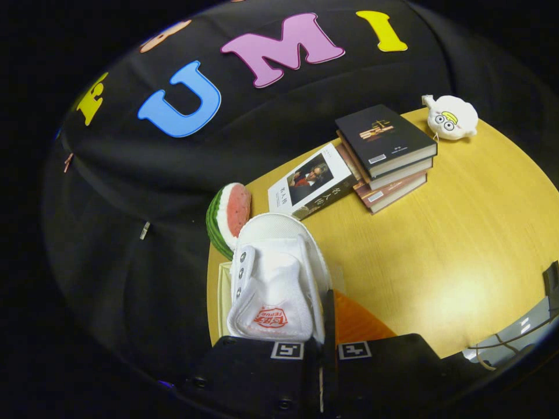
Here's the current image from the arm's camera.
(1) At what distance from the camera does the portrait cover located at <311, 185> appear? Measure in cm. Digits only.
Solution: 48.3
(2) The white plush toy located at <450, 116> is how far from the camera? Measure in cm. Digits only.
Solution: 29.6
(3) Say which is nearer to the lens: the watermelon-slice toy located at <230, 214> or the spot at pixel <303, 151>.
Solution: watermelon-slice toy located at <230, 214>
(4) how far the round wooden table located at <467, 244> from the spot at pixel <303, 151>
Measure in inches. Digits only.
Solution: 27.7
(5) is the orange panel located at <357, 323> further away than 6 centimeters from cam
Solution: Yes
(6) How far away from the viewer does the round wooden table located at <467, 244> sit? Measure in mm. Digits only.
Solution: 229
